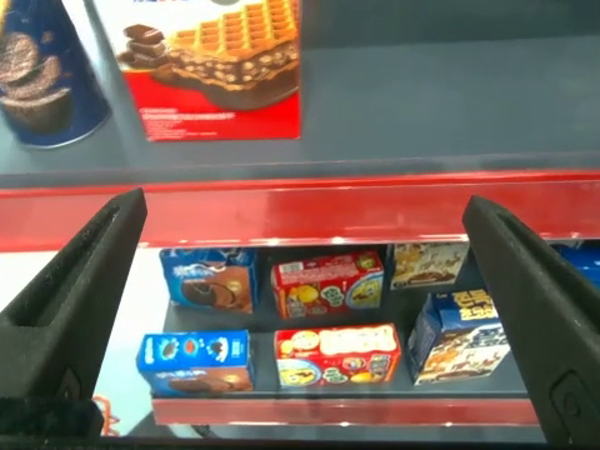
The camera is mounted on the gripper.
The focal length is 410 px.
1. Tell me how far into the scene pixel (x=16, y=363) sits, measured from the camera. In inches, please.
2.6
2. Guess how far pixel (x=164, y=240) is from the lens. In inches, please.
8.1
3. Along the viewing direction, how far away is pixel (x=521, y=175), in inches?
8.1
